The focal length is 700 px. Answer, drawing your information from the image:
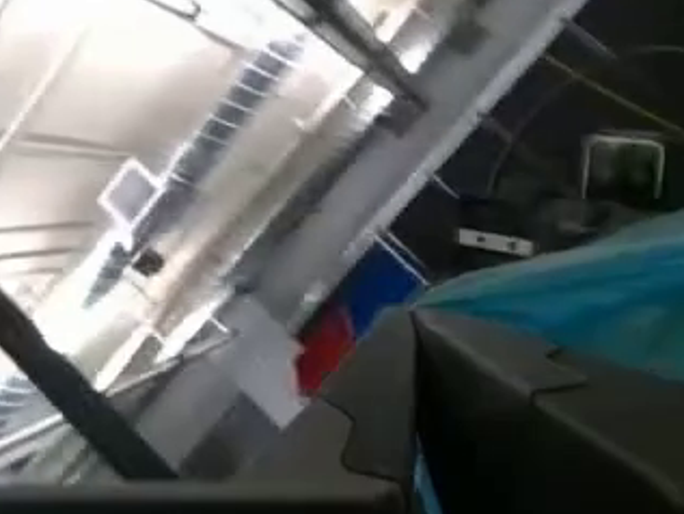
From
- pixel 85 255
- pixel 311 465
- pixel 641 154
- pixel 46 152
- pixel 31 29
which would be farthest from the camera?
pixel 85 255

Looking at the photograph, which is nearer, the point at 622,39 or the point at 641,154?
the point at 641,154

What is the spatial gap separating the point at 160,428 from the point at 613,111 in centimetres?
381.6

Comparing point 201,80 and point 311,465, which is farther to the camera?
point 201,80

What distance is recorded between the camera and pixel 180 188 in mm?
4517

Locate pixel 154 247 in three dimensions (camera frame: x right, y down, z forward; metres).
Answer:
(-1.294, -0.071, 4.816)

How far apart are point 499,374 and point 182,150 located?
442.4 cm

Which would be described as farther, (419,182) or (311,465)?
(419,182)

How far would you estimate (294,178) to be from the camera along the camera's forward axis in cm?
513.7

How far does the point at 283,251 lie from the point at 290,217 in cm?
25.6

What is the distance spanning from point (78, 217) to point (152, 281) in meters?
0.848

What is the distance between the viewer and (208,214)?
5078mm

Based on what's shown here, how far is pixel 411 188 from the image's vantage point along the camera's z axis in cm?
471.2

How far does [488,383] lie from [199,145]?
4.450 metres

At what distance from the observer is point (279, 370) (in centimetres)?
505.7

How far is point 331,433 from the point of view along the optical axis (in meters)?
0.069

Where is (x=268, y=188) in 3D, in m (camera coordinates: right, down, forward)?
(-0.549, -0.511, 5.206)

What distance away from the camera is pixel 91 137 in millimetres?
3889

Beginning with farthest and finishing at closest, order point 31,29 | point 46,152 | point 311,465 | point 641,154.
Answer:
point 46,152 → point 31,29 → point 641,154 → point 311,465

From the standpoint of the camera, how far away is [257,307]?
5123 millimetres

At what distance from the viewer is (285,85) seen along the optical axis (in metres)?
4.593

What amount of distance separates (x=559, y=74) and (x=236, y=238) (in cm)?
254.5

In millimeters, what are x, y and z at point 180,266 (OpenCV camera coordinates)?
(-1199, 67, 5191)
